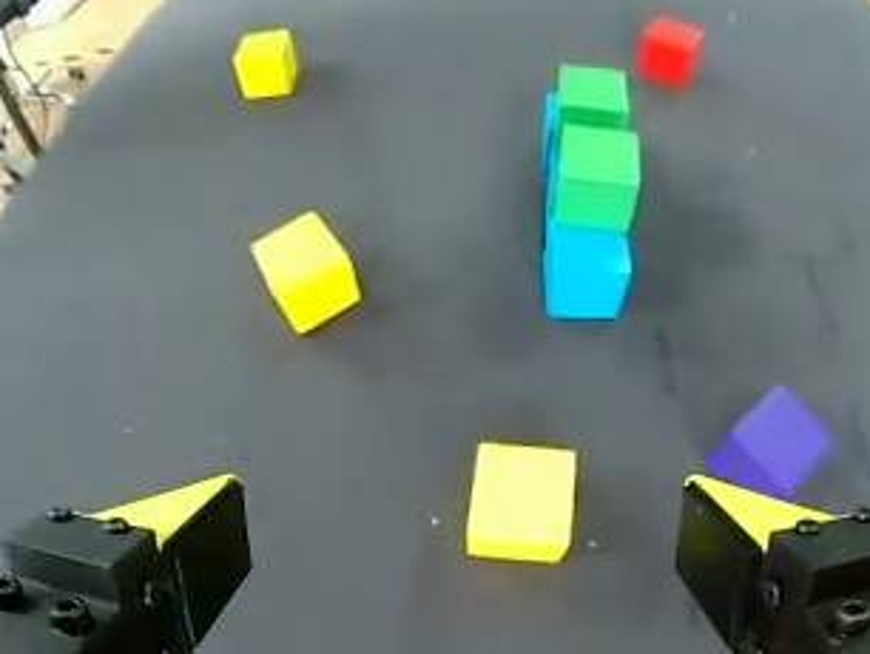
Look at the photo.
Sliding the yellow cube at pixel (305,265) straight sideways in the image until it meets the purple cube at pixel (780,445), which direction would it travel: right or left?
right
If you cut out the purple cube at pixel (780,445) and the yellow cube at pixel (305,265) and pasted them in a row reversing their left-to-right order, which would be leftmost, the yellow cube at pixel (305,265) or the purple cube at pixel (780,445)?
the purple cube
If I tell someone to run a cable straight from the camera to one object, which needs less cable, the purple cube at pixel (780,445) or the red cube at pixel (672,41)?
the purple cube
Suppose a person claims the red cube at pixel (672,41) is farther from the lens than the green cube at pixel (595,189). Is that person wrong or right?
right
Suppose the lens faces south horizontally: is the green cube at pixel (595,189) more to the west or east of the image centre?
west
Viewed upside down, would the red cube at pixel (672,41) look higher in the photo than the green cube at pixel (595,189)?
no
